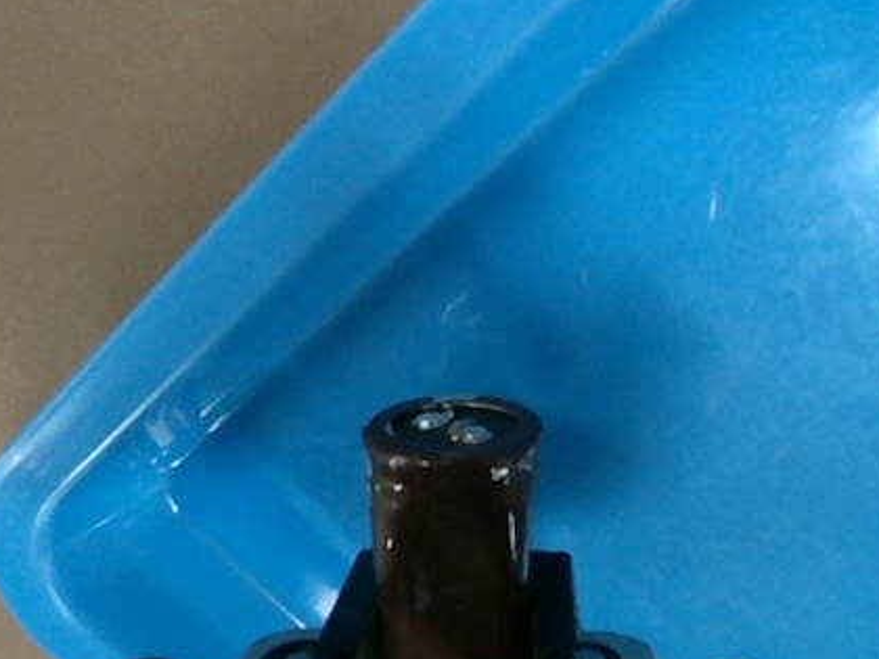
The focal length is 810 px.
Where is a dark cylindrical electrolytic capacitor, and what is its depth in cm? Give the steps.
Location: (453, 459)
Endpoints: (379, 592), (524, 592)
Apparent span = 524 - 379 = 145 px
Actual span ≈ 2.3 cm
Distance = focal length * actual span / apparent span = 810 * 2.3 / 145 = 12.8 cm
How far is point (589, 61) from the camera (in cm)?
13.1
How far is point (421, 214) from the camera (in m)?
0.146
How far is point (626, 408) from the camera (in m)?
0.156
